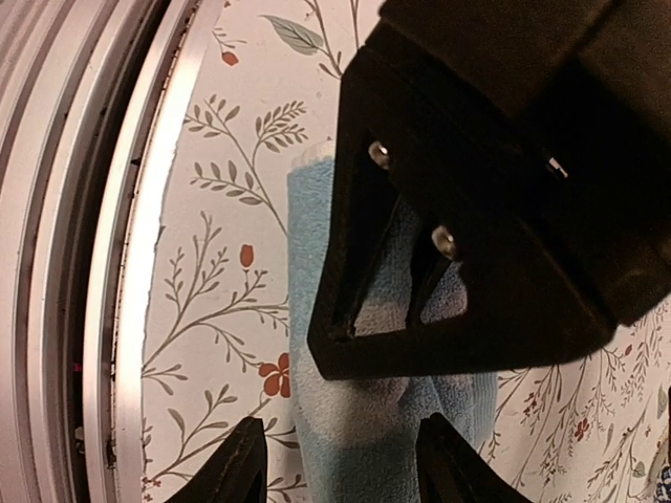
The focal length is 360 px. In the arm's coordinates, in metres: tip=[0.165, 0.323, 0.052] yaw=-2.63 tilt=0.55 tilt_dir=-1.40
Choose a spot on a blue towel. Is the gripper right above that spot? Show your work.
Blue towel: at (358, 429)
Where the gripper would land: (339, 427)
Offset right in the image ≈ 0.005 m
Offset up in the image ≈ -0.001 m
Image right, in the arm's axes = (cos(yaw), sin(yaw)) = (cos(-2.63), sin(-2.63)) = (-0.872, -0.490)
Image up, in the arm's axes = (-sin(yaw), cos(yaw)) = (0.490, -0.872)
Move = offset right × image right + offset up × image up = 0.005 × (-0.872, -0.490) + (-0.001) × (0.490, -0.872) = (-0.005, -0.002) m
Goal = tip + move = (0.165, 0.323) + (-0.005, -0.002) = (0.160, 0.321) m
Length of the move = √((-0.005)² + (-0.002)²) = 0.005 m
Lined up (within 0.02 m)? 0.005 < 0.02, so yes
